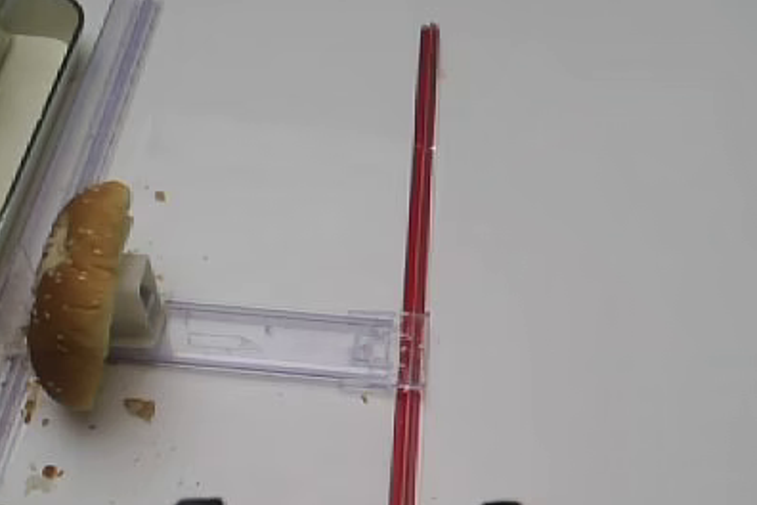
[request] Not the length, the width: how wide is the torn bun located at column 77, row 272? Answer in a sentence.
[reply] The estimated width of the torn bun located at column 77, row 272 is 28 mm.
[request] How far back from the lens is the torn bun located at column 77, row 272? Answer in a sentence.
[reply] From where the picture was taken, the torn bun located at column 77, row 272 is about 332 mm away.
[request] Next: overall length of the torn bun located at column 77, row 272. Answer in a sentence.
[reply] The physical length of the torn bun located at column 77, row 272 comes to roughly 82 mm.
